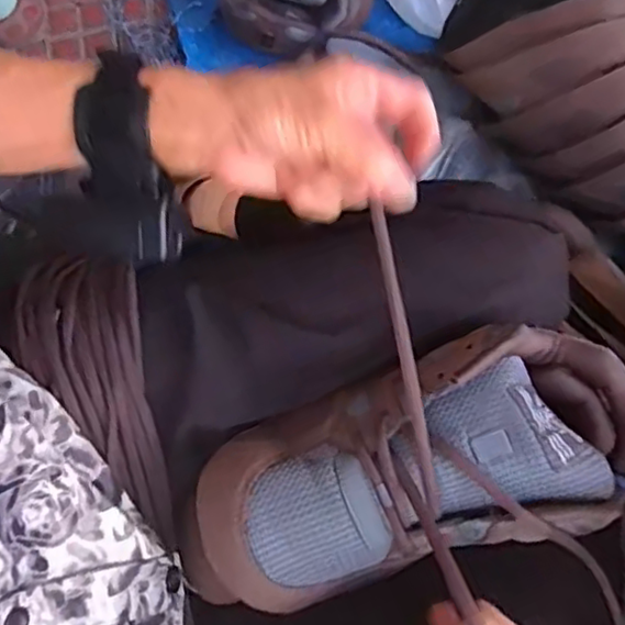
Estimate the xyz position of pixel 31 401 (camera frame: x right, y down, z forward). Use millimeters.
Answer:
(-149, 45, 359)

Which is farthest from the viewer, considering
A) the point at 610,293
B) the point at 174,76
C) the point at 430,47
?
the point at 430,47

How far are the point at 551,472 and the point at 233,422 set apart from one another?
0.16 metres

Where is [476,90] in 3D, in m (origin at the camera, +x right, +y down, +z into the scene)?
(0.167, -0.231, 0.688)

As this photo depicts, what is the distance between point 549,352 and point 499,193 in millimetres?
99

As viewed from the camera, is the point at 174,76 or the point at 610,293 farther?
the point at 610,293

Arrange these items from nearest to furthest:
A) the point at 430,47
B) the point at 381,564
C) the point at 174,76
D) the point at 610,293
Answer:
1. the point at 174,76
2. the point at 381,564
3. the point at 610,293
4. the point at 430,47

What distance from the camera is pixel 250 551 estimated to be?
33.5cm

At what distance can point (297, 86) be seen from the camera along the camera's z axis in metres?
0.30

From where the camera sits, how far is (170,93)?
300 millimetres

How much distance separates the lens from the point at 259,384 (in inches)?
14.86

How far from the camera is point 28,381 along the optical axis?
1.187 feet

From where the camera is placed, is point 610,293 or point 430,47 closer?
point 610,293

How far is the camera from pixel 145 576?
1.141ft

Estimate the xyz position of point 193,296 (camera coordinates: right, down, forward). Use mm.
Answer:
(-69, -11, 388)

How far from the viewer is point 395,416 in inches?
13.55

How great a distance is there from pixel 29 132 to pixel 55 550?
201 mm

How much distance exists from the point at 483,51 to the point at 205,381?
0.48 m

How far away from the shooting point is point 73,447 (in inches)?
14.02

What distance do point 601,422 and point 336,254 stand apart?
16.6 cm

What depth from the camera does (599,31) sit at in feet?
1.97

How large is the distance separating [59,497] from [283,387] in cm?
12.4
